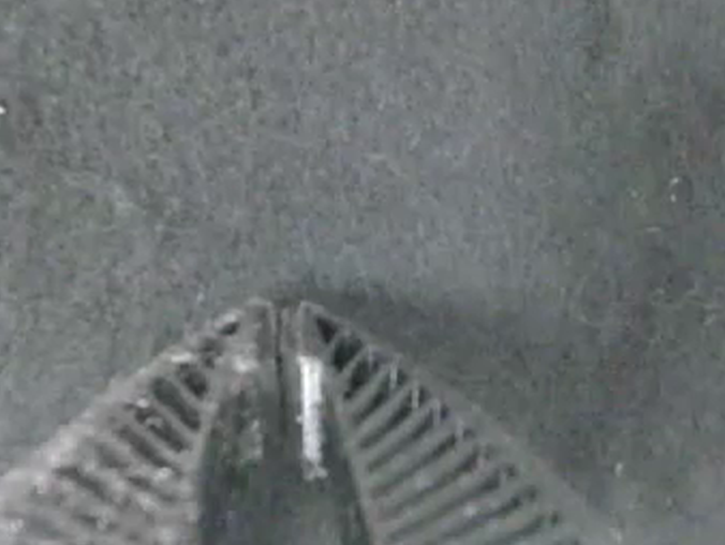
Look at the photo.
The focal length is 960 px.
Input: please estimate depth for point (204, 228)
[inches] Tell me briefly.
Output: Estimated at 5.1 inches.
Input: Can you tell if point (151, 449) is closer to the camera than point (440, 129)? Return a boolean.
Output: True
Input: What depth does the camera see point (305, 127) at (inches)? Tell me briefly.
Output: It's about 5.2 inches away.
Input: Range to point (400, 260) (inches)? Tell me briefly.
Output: Somewhere near 5.4 inches.
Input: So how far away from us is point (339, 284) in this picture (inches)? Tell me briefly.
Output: 5.3 inches.
